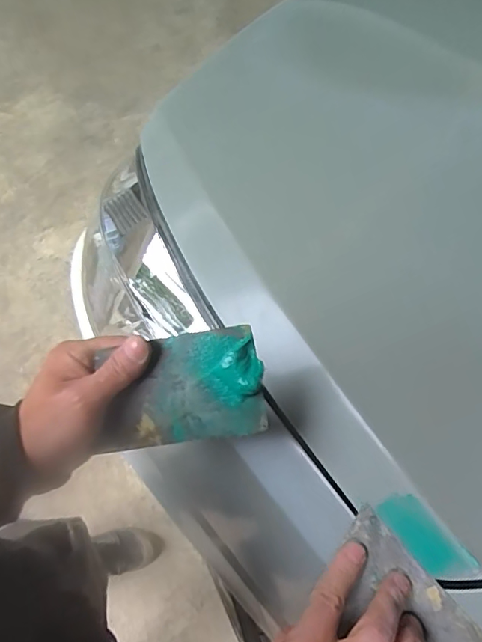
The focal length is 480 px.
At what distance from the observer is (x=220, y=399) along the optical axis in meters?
0.320

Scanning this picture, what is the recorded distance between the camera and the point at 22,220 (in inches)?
62.60

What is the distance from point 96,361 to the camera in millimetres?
328

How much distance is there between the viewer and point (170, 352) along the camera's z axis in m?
0.322

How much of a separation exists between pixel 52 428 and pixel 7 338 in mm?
1210

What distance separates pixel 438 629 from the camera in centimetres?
29.6

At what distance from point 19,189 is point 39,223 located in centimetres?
12.9

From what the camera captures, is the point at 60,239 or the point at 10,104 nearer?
the point at 60,239

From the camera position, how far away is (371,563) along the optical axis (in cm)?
32.1

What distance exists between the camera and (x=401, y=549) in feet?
1.041

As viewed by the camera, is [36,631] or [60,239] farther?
[60,239]

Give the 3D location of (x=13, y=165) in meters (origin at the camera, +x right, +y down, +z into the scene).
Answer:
(-0.779, -0.531, 1.638)

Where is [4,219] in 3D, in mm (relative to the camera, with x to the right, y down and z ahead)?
(-777, -334, 1576)

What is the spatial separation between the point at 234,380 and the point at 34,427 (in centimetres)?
13.0

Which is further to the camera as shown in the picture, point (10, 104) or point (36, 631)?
point (10, 104)

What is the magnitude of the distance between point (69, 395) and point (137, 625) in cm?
109.7

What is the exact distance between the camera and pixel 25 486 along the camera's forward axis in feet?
1.104

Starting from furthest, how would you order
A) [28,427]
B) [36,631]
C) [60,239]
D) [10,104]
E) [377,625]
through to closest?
[10,104], [60,239], [36,631], [28,427], [377,625]

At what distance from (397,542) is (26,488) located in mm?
257

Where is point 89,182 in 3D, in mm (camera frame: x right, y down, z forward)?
(-527, -483, 1667)

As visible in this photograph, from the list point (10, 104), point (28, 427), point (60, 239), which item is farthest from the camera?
point (10, 104)

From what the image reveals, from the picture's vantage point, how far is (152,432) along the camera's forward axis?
32.6 centimetres

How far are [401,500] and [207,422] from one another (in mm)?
139
